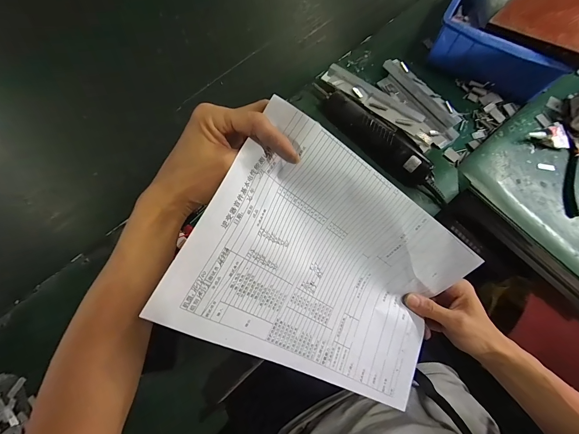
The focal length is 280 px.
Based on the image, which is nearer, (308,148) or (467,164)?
(308,148)

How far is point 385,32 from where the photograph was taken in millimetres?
523

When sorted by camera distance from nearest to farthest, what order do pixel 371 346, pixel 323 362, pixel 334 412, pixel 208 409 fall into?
pixel 323 362 < pixel 371 346 < pixel 208 409 < pixel 334 412

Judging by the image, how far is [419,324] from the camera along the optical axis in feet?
1.10

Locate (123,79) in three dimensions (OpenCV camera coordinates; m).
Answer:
(-0.292, -0.241, 0.494)

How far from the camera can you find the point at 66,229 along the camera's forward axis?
35.39 inches

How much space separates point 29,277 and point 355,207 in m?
0.90

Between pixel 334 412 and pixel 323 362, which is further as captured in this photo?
pixel 334 412

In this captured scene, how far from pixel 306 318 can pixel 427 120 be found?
1.254 feet

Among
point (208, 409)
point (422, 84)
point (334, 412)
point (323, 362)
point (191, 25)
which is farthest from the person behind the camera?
point (191, 25)

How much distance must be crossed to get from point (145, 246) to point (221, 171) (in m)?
0.09

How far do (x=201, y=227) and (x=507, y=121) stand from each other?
51.6cm

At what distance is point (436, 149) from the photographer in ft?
1.48

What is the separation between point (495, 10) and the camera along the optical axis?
0.45m

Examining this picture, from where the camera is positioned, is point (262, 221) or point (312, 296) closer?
point (262, 221)

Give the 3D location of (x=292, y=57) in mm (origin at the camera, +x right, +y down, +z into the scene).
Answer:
(6, -296, 523)

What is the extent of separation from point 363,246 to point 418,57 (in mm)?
399

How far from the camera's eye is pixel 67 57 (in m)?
0.85

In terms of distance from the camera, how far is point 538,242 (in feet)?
1.33

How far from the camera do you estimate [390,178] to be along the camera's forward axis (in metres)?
0.44

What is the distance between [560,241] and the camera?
407 millimetres

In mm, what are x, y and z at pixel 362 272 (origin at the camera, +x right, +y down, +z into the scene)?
(80, 61, 311)

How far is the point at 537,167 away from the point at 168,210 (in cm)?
53.2
